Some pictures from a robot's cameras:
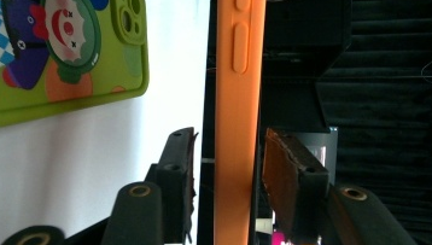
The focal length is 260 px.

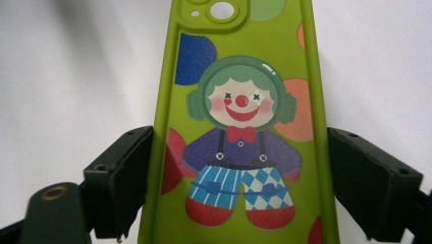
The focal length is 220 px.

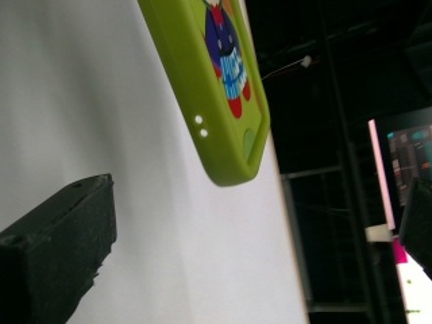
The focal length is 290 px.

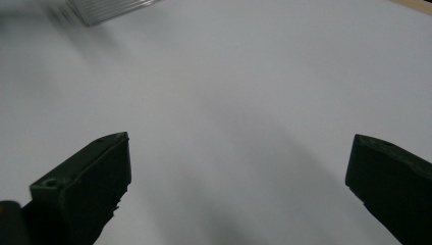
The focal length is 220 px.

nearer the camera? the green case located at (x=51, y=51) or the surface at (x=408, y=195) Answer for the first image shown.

the green case located at (x=51, y=51)

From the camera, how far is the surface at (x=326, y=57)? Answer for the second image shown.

0.164 m

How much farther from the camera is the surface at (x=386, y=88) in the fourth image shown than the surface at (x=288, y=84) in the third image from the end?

0.127 m

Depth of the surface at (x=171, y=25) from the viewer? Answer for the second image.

0.097 m

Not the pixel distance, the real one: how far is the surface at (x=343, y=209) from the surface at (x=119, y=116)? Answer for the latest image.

0.196 m

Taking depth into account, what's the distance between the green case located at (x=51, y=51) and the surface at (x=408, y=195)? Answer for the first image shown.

2.188 m

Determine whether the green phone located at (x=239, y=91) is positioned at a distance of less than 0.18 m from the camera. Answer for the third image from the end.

yes

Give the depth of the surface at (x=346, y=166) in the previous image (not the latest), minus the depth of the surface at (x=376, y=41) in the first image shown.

-0.680 m

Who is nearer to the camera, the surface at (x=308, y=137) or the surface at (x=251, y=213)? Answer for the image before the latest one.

the surface at (x=251, y=213)

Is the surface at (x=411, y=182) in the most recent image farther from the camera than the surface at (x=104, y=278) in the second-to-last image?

no

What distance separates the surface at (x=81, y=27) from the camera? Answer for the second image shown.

0.170 m

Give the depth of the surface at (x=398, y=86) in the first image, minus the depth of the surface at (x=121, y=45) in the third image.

1.540 m

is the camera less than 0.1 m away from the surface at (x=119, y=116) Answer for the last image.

no

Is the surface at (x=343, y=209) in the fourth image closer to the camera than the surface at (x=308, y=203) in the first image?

no

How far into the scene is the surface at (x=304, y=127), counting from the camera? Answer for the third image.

1.544 m

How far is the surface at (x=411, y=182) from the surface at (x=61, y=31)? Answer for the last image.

0.372 m

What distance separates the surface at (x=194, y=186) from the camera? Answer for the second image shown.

0.079 m

